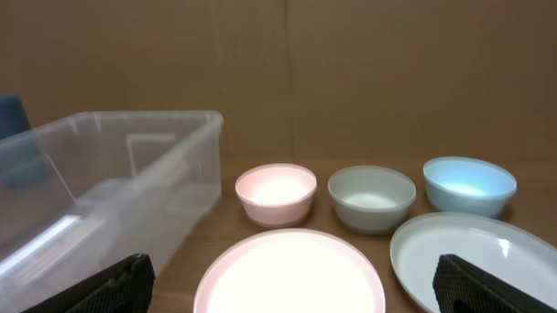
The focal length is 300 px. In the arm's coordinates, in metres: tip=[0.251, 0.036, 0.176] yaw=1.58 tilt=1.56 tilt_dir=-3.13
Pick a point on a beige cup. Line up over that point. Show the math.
Beige cup: at (372, 191)
Where the gripper would land: below the picture
Gap right in the picture ≈ 0.121 m
Gap up in the picture ≈ 0.340 m
Picture right, in the arm's axes = (cos(yaw), sin(yaw)) = (cos(1.58), sin(1.58)) = (-0.009, 1.000)
Picture up, in the arm's axes = (-sin(yaw), cos(yaw)) = (-1.000, -0.009)
Move = gap right · picture right + gap up · picture up = 0.121 · (-0.009, 1.000) + 0.340 · (-1.000, -0.009) = (-0.341, 0.118) m
Goal = tip + move = (0.251, 0.036) + (-0.341, 0.118) = (-0.090, 0.154) m
Distance to move = √((-0.341)² + 0.118²) = 0.361 m
Lined up to begin with (within 0.02 m)? 0.361 ≥ 0.02, so no
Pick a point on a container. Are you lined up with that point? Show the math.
Container: at (125, 193)
Where the gripper would land: below the picture
Gap right in the picture ≈ -0.151 m
Gap up in the picture ≈ 0.156 m
Picture right, in the arm's axes = (cos(yaw), sin(yaw)) = (cos(1.58), sin(1.58)) = (-0.009, 1.000)
Picture up, in the arm's axes = (-sin(yaw), cos(yaw)) = (-1.000, -0.009)
Move = gap right · picture right + gap up · picture up = -0.151 · (-0.009, 1.000) + 0.156 · (-1.000, -0.009) = (-0.155, -0.152) m
Goal = tip + move = (0.251, 0.036) + (-0.155, -0.152) = (0.096, -0.116) m
Distance to move = √((-0.155)² + (-0.152)²) = 0.217 m
Lined up (within 0.02 m)? 0.217 ≥ 0.02, so no
